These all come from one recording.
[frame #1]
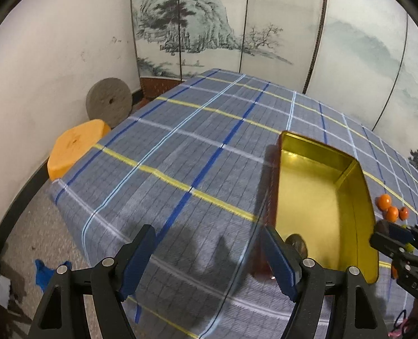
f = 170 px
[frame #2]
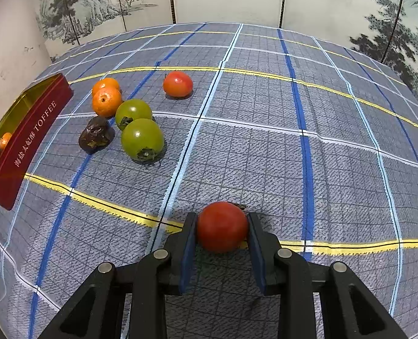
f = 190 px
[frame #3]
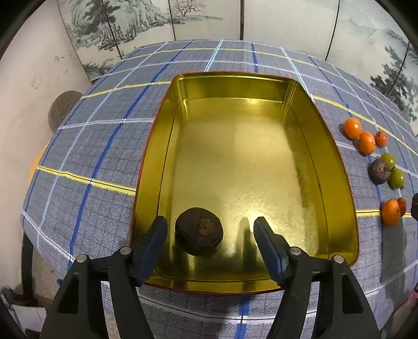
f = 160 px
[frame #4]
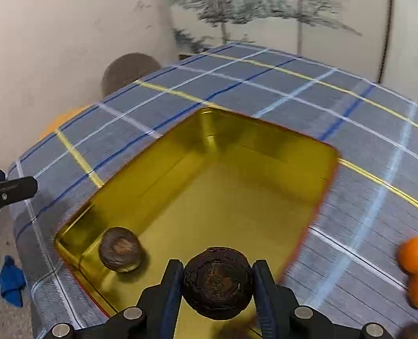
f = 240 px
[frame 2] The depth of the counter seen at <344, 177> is 137 mm.
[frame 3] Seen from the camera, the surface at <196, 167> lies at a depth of 171 mm.
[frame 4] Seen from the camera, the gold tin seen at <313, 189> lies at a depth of 244 mm.
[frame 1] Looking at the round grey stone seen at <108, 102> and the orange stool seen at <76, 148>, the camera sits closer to the orange stool.
